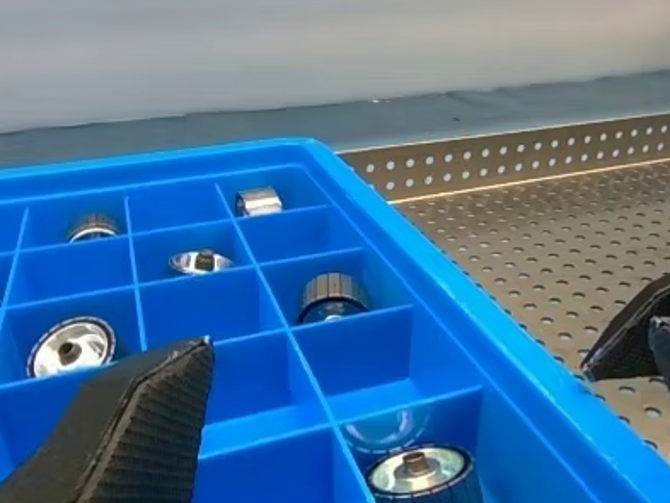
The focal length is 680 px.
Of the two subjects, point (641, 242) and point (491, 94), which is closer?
point (641, 242)

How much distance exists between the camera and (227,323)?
290mm

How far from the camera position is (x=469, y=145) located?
0.490 metres

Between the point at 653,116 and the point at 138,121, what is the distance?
17.56 inches

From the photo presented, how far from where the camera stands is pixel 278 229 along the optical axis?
1.103ft

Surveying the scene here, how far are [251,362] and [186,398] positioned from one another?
15.6cm

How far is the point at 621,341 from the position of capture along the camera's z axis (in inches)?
7.02

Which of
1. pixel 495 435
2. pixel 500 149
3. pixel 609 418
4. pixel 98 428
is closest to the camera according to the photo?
pixel 98 428

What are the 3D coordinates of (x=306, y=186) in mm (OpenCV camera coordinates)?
(-15, -35, 373)

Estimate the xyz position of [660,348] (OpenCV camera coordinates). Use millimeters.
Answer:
(50, 15, 100)

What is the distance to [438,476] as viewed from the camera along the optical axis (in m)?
0.189

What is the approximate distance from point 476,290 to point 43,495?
7.00 inches

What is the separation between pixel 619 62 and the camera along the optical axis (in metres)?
0.747

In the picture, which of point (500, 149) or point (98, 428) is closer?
point (98, 428)

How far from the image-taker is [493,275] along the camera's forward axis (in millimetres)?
370

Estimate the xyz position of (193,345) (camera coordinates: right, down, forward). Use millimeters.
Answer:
(-21, 14, 100)

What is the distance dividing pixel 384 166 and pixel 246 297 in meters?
0.218

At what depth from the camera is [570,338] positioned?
0.314 meters

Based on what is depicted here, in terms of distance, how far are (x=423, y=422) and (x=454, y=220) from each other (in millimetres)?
245

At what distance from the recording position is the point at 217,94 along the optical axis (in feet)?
2.102

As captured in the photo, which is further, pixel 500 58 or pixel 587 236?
pixel 500 58

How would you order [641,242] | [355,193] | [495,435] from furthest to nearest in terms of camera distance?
[641,242] > [355,193] > [495,435]

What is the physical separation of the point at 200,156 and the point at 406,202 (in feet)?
0.506
